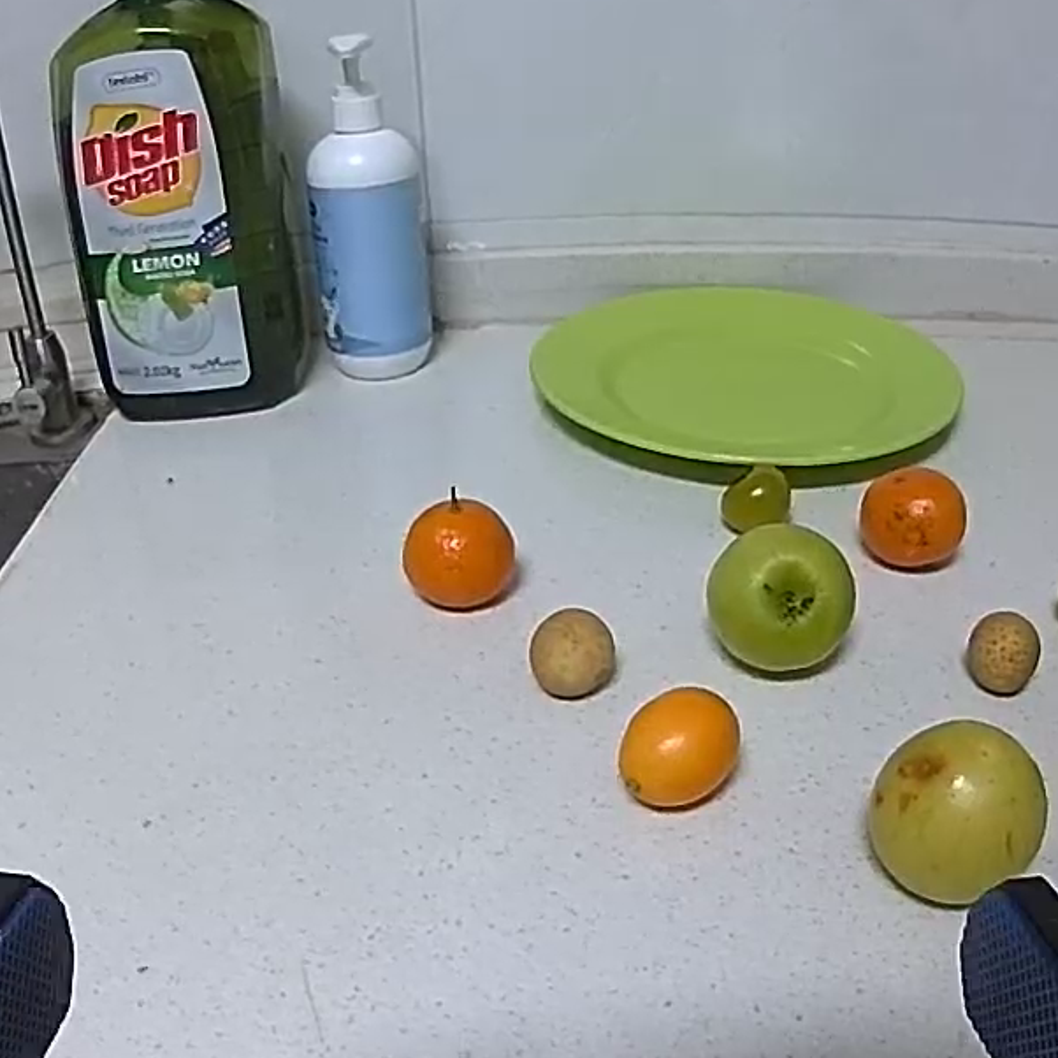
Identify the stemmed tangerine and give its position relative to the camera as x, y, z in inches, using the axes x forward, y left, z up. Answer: [15.1, 0.8, 0.3]
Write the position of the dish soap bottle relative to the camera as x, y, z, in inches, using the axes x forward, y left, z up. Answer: [19.4, 6.6, 6.7]
